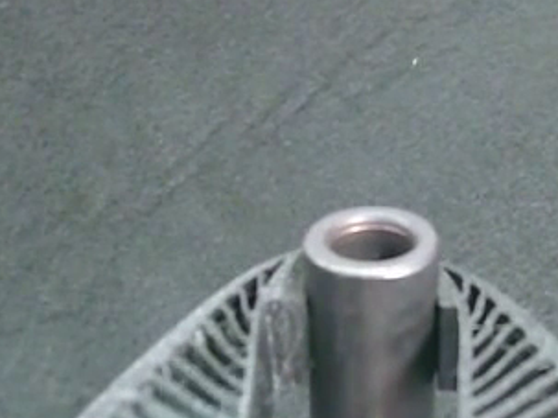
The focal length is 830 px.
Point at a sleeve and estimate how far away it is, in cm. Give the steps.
Position in the image: (371, 356)
Edge pixels: (310, 342), (435, 342)
Size in the image = 435 − 310 = 125 px
Actual size ≈ 1.8 cm
Depth = focal length × actual size ÷ size in the image = 830 × 1.8 ÷ 125 = 12.0 cm
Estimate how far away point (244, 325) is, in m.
0.112
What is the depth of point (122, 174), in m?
0.226
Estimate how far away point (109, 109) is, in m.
0.238
